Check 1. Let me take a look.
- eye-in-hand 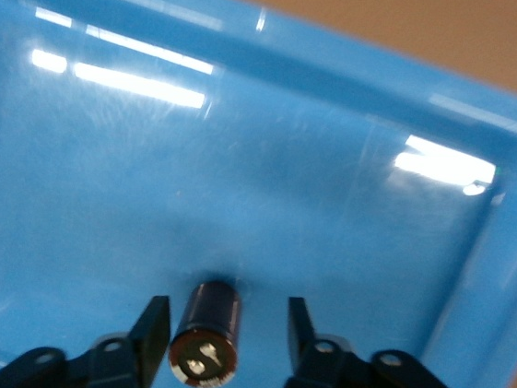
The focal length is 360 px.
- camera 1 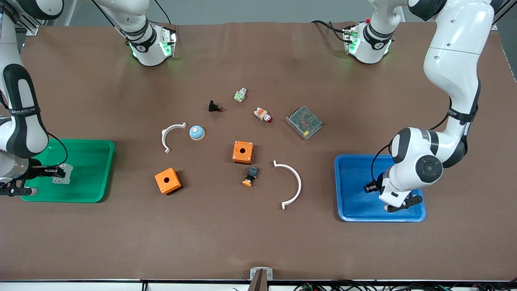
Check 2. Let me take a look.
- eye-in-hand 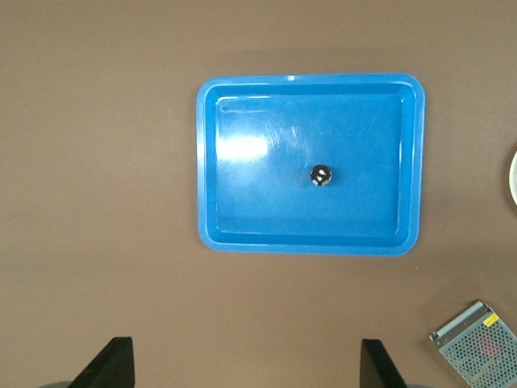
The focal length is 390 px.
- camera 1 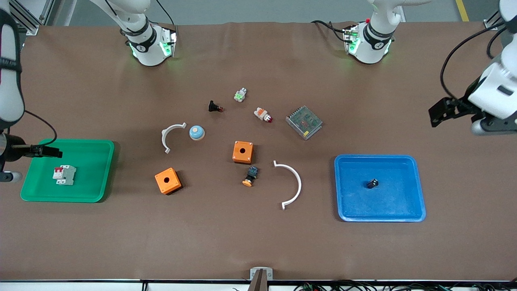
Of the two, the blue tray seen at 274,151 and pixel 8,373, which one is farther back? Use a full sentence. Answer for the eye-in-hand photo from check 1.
Of the blue tray seen at 274,151 and pixel 8,373, the one sitting further away is the blue tray seen at 274,151.
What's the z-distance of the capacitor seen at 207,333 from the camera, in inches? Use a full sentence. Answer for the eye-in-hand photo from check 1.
The capacitor seen at 207,333 has a depth from the camera of 5.9 inches.
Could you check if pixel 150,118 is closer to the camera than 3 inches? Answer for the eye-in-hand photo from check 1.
Nope
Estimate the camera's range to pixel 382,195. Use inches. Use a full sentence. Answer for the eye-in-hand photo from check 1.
Pixel 382,195 lies at roughly 7.3 inches from the camera.
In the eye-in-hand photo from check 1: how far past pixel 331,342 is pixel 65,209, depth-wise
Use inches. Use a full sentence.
The difference in camera distance, pixel 65,209 minus pixel 331,342, is 2.7 inches.
